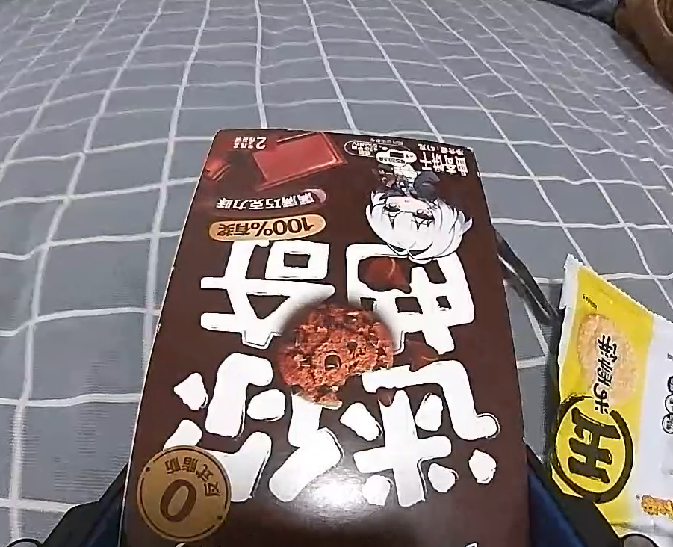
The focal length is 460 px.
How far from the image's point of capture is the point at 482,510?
0.084 meters

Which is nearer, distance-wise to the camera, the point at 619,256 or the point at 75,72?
the point at 619,256

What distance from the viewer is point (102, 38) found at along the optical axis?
1.098 feet

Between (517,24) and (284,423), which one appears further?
(517,24)

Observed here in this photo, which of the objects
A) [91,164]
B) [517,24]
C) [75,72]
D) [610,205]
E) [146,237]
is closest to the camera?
[146,237]

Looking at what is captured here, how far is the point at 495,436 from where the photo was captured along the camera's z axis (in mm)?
94

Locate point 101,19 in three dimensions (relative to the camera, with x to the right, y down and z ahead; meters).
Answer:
(-0.233, -0.269, 0.373)

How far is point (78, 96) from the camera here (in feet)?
0.853

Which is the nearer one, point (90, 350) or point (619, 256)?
point (90, 350)

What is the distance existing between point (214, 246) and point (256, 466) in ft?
0.194

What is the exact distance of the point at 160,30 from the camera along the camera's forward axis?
0.344 metres

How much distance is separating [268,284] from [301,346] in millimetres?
19

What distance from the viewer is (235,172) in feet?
0.451

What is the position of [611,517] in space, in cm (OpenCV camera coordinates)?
(9.9, 8.2, 12.4)

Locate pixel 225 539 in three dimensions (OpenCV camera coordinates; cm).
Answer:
(-2.2, 5.1, 7.7)

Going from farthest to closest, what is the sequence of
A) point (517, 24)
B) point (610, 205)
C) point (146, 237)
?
point (517, 24) → point (610, 205) → point (146, 237)

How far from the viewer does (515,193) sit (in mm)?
232

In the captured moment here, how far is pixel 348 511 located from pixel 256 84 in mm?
267

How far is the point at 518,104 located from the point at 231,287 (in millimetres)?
292

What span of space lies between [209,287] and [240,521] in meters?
0.057

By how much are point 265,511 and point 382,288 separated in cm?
6.0

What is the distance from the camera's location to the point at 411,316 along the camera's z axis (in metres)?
0.111

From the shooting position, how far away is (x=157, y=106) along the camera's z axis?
0.826 ft
